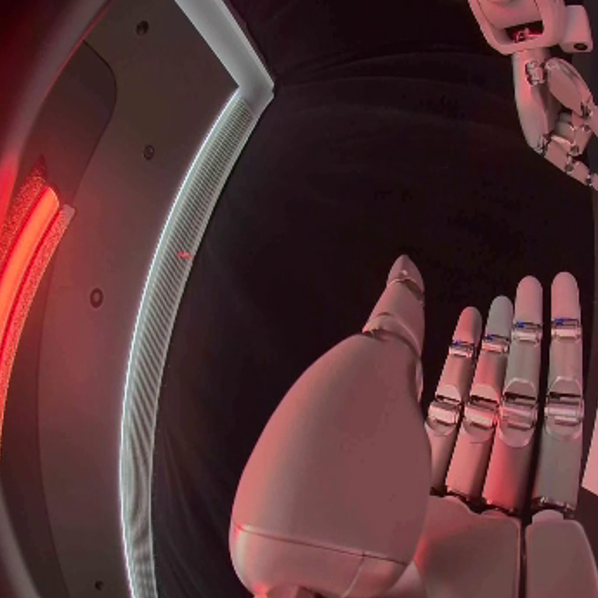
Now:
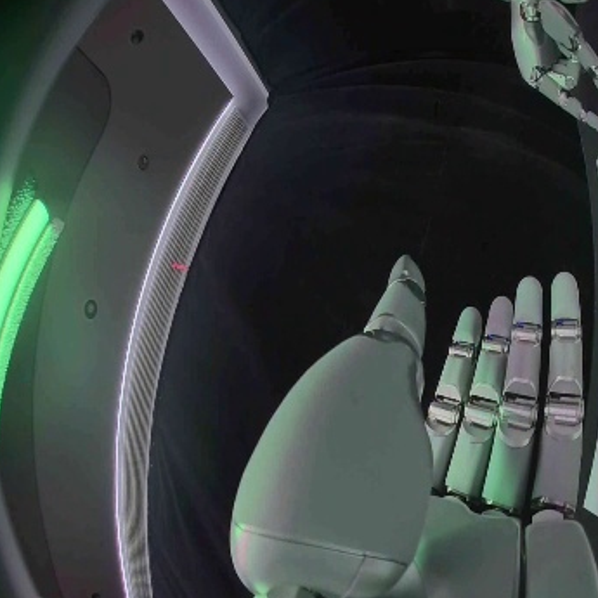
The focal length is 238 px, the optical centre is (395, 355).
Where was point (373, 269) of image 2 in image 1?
[379, 258]
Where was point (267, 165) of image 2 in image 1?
[273, 155]
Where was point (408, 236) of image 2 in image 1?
[412, 229]
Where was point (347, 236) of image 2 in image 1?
[353, 226]
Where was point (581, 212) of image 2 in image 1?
[583, 207]
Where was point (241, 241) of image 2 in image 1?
[247, 230]
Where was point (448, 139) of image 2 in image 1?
[453, 133]
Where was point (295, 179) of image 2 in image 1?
[301, 169]
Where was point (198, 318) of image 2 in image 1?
[203, 306]
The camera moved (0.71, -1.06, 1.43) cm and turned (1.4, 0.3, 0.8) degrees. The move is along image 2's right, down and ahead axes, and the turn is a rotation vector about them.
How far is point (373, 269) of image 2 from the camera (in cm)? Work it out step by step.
In image 1: (379, 258)
Lens distortion: too large to triangulate
Depth ≈ 61.9 cm
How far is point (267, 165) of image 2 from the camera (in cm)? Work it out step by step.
In image 1: (273, 155)
Lens distortion: too large to triangulate
Depth ≈ 87.2 cm
